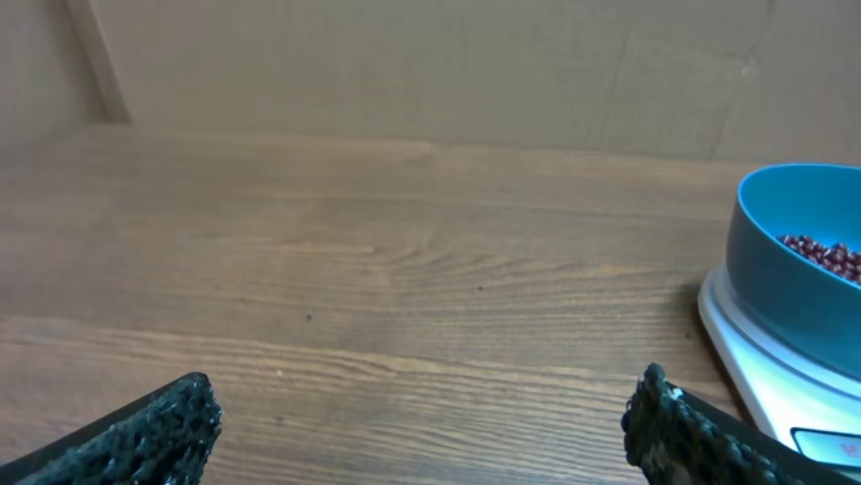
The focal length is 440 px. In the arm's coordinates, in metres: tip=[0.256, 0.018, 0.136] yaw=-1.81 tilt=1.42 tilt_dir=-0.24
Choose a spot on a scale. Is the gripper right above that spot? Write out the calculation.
Scale: pixel (802, 398)
Where the gripper would land: below the picture
Gap right in the picture ≈ 0.214 m
Gap up in the picture ≈ 0.094 m
Picture right, in the arm's axes = (cos(yaw), sin(yaw)) = (cos(-1.81), sin(-1.81)) = (-0.237, -0.972)
Picture up, in the arm's axes = (-sin(yaw), cos(yaw)) = (0.972, -0.237)
Move = gap right · picture right + gap up · picture up = 0.214 · (-0.237, -0.972) + 0.094 · (0.972, -0.237) = (0.041, -0.230) m
Goal = tip + move = (0.256, 0.018) + (0.041, -0.230) = (0.297, -0.212) m
Length of the move = √(0.041² + (-0.230)²) = 0.234 m
Lined up (within 0.02 m)? 0.234 ≥ 0.02, so no
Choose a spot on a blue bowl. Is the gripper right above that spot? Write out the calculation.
Blue bowl: pixel (799, 197)
Where the gripper would land: below the picture
Gap right in the picture ≈ 0.271 m
Gap up in the picture ≈ 0.224 m
Picture right, in the arm's axes = (cos(yaw), sin(yaw)) = (cos(-1.81), sin(-1.81)) = (-0.237, -0.972)
Picture up, in the arm's axes = (-sin(yaw), cos(yaw)) = (0.972, -0.237)
Move = gap right · picture right + gap up · picture up = 0.271 · (-0.237, -0.972) + 0.224 · (0.972, -0.237) = (0.154, -0.317) m
Goal = tip + move = (0.256, 0.018) + (0.154, -0.317) = (0.410, -0.299) m
Length of the move = √(0.154² + (-0.317)²) = 0.352 m
Lined up (within 0.02 m)? 0.352 ≥ 0.02, so no
